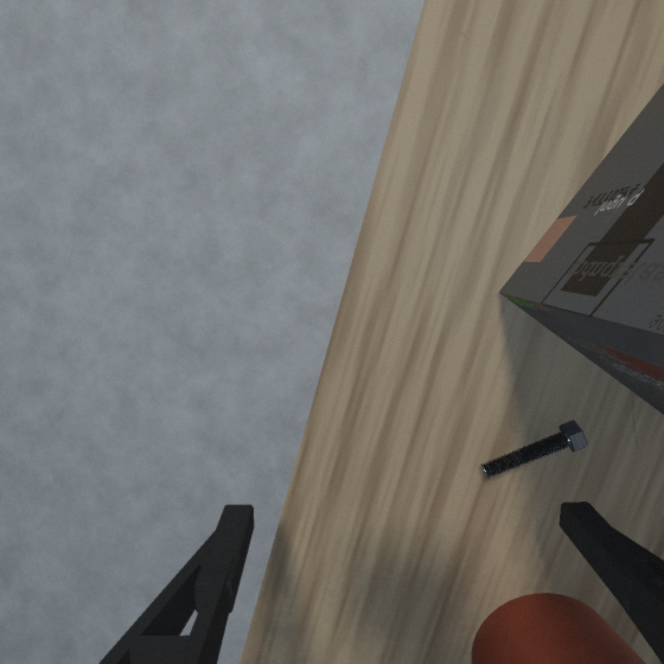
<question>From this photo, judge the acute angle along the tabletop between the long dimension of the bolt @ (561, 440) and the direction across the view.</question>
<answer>25 degrees</answer>
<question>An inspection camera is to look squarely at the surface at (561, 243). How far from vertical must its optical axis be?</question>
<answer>90 degrees</answer>
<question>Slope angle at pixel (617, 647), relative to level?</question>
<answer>81 degrees</answer>
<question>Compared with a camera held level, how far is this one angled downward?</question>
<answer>81 degrees</answer>
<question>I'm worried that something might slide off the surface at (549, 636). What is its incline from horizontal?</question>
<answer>81 degrees</answer>
